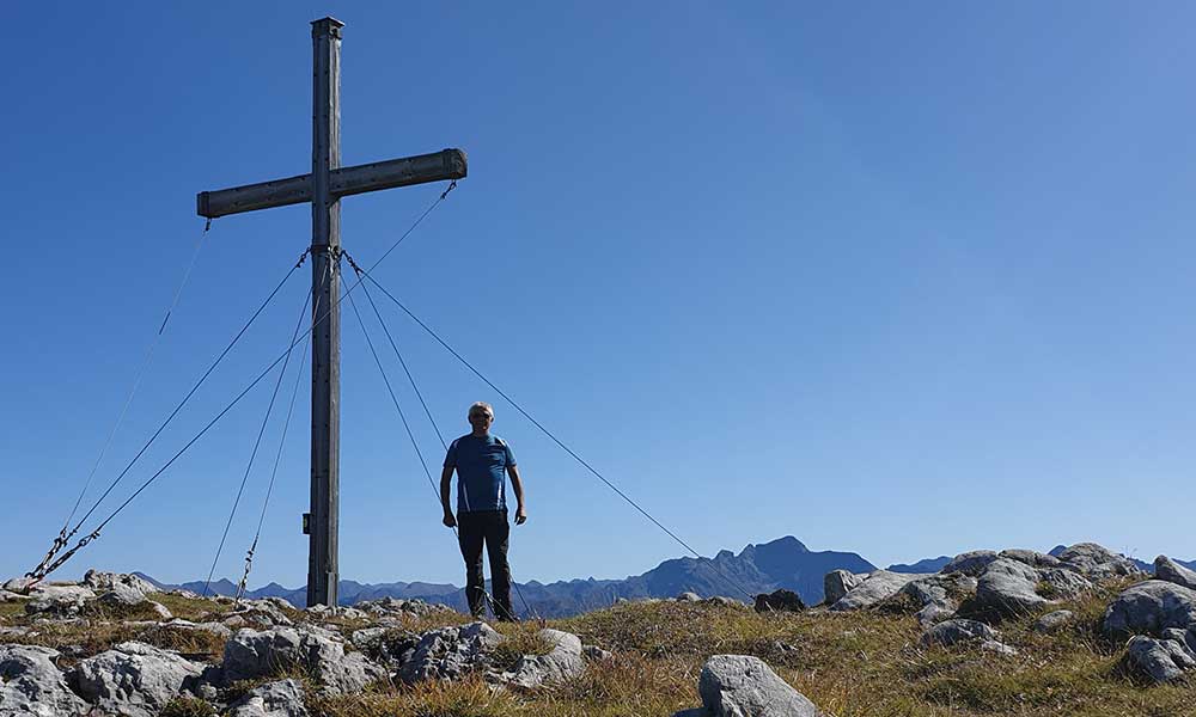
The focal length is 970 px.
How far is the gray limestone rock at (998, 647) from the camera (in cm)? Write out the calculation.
Edge pixels: (982, 642), (1016, 654)
Real span ≈ 31.4 cm
Span in the image = √((1016 - 982)² + (654 - 642)²) = 36 px
Depth = focal length · real span / span in the image = 970 · 31.4 / 36 = 846.1 cm
